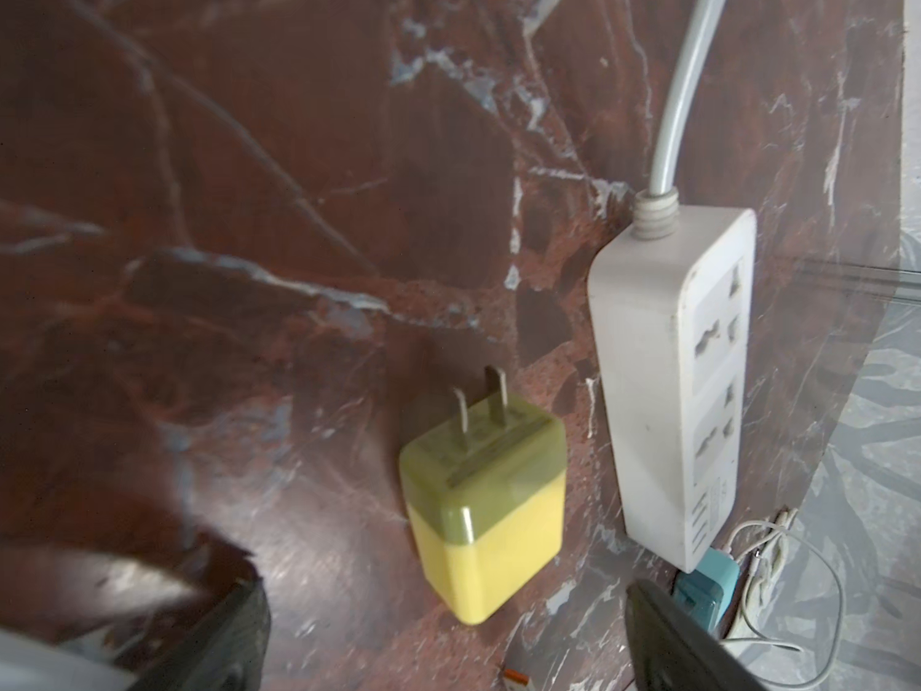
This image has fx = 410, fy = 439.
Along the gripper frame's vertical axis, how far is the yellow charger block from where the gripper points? Move 0.9 in up.
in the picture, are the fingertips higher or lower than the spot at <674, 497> In the picture, the fingertips appear lower than the spot at <674, 497>.
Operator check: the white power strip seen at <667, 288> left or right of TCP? Going by the photo, right.
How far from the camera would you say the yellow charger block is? It's 3.8 in away.
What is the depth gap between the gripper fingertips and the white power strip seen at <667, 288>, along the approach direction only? Still 2.1 in.
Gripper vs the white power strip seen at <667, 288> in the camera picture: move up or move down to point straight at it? Up, toward the white power strip seen at <667, 288>.
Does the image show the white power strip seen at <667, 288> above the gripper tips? Yes.
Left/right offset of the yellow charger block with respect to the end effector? Looks like 0.3 in right.
